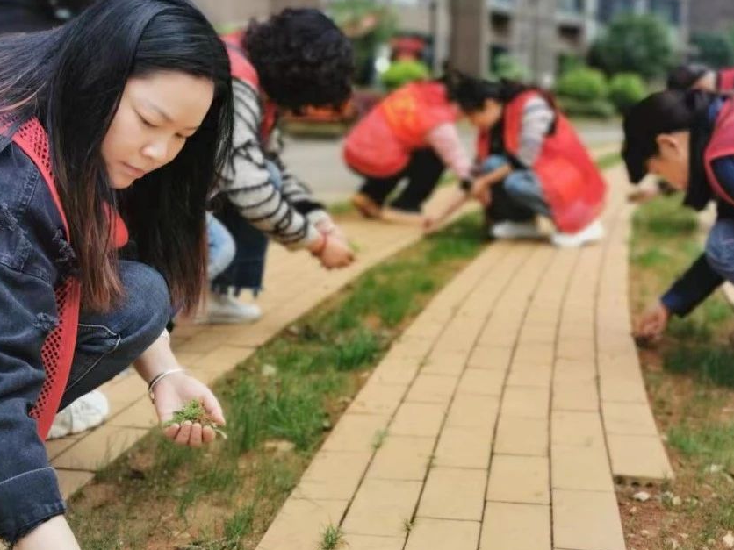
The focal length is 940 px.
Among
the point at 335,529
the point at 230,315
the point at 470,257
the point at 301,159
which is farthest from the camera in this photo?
the point at 301,159

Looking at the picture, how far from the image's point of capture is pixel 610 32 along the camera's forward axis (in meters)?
32.7

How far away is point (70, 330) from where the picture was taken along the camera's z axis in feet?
5.06

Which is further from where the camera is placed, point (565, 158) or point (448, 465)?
point (565, 158)

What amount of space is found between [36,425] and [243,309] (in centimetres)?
246

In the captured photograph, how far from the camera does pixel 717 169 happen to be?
288 cm

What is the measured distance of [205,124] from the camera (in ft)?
5.77

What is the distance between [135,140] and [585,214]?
4.59 m

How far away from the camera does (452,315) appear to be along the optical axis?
3.98 meters

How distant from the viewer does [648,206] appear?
7.91m

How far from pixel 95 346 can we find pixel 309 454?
878mm

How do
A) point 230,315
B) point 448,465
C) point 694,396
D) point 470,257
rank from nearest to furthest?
point 448,465 → point 694,396 → point 230,315 → point 470,257

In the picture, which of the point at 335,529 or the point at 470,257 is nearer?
the point at 335,529

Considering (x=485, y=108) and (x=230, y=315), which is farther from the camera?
(x=485, y=108)

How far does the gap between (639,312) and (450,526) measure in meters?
2.33

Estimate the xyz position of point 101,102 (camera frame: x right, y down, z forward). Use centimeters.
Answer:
(-41, -27, 146)

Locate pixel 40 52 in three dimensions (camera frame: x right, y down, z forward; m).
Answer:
(-0.54, -0.37, 1.55)

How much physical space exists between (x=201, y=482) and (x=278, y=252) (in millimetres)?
3185

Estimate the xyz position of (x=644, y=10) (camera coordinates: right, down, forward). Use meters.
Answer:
(11.83, -11.28, 39.36)

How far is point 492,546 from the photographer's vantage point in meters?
1.99

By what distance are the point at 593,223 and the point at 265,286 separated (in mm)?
2458

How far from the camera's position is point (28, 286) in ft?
4.51

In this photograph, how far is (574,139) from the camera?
19.2ft
